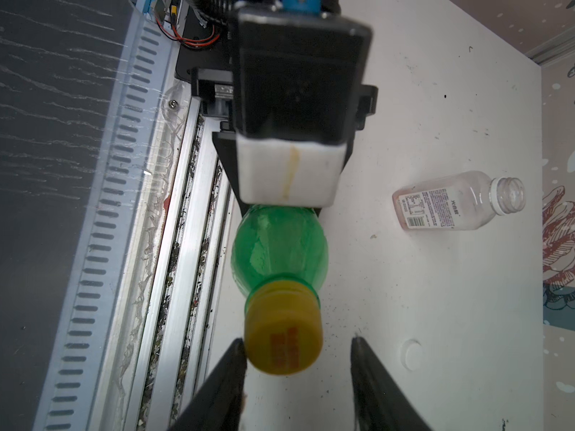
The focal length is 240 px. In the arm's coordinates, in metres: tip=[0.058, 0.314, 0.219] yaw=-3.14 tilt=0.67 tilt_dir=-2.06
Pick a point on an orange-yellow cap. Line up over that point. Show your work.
Orange-yellow cap: at (283, 335)
Spot straight below the gripper: (300, 350)
Offset right in the picture ≈ -0.010 m
Offset up in the picture ≈ 0.008 m
Picture right, in the arm's axes = (cos(yaw), sin(yaw)) = (cos(-3.14), sin(-3.14)) = (-1.000, -0.002)
Picture up, in the arm's axes = (-sin(yaw), cos(yaw)) = (0.002, -1.000)
Move = offset right · picture right + offset up · picture up = -0.010 · (-1.000, -0.002) + 0.008 · (0.002, -1.000) = (0.010, -0.008) m
Target = tip + move = (0.058, 0.314) + (0.010, -0.008) = (0.068, 0.306) m
Length of the move = √(0.010² + (-0.008)²) = 0.013 m
Lined up to begin with (within 0.02 m)? 0.013 < 0.02, so yes
